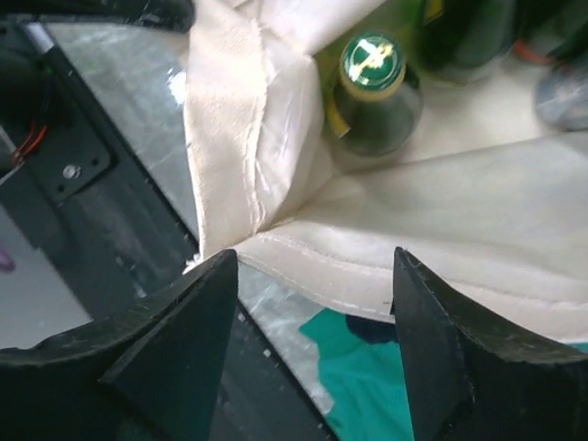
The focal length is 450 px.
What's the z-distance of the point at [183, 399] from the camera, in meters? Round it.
About 0.10 meters.
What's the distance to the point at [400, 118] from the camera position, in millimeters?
About 267 millimeters.
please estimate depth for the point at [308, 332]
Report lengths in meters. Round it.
About 0.38 meters.
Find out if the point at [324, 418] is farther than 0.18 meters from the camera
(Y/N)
Y.
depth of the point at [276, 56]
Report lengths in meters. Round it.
About 0.18 meters.
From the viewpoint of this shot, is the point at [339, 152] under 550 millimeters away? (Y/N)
Y.
